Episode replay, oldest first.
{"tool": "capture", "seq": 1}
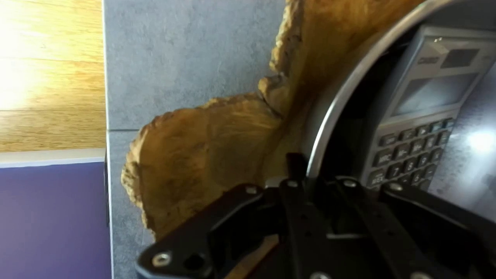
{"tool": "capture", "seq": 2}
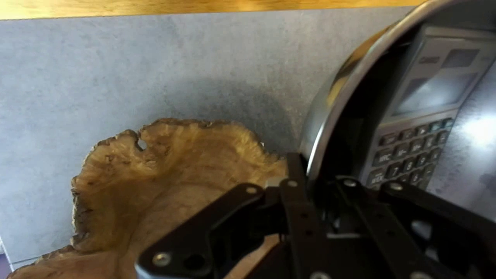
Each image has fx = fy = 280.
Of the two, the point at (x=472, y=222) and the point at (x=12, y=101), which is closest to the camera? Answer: The point at (x=472, y=222)
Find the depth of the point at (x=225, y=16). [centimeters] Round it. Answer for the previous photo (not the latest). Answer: About 18 cm
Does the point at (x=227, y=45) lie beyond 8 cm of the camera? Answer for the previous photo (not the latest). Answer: Yes
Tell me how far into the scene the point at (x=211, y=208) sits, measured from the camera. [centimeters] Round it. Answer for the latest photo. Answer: About 11 cm
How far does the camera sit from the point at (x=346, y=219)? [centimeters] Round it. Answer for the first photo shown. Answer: About 11 cm
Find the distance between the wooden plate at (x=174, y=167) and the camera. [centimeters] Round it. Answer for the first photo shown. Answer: About 13 cm
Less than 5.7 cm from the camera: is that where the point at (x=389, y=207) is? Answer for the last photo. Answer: No
